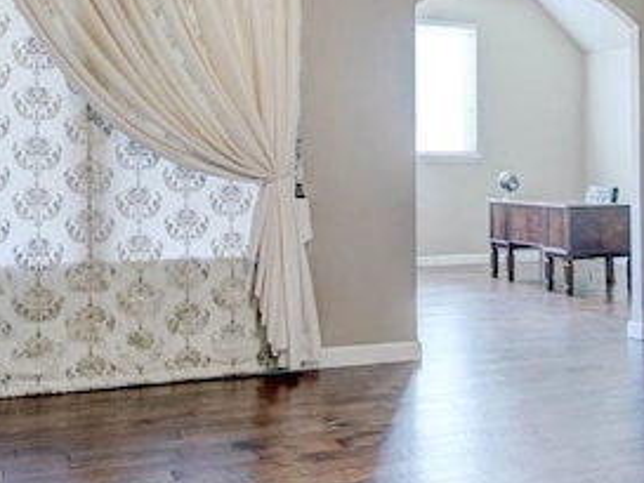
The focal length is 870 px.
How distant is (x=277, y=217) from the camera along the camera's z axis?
445 centimetres

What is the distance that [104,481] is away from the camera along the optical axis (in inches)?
123

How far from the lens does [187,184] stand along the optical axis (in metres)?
4.43

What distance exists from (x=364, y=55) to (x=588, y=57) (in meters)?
6.40

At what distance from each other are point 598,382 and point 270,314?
5.52 feet

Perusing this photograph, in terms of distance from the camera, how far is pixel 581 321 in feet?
19.6

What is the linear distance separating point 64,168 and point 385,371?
1891 millimetres

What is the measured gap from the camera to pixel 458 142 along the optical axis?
9862mm

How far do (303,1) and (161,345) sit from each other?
191 cm

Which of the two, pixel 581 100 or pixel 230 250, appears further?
pixel 581 100

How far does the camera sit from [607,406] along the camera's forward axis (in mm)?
3791

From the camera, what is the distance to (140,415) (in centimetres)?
394

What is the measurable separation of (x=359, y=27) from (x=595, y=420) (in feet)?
7.85

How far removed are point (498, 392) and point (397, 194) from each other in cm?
126

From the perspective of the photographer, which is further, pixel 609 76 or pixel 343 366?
pixel 609 76

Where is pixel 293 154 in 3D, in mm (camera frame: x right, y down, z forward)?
(-137, -453, 4481)

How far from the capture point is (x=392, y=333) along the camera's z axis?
15.9ft

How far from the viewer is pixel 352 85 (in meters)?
4.67

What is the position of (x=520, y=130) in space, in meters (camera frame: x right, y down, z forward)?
(2.35, -1.32, 10.01)

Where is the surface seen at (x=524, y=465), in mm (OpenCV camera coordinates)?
(728, 797, 3084)

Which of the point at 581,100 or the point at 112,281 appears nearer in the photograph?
the point at 112,281
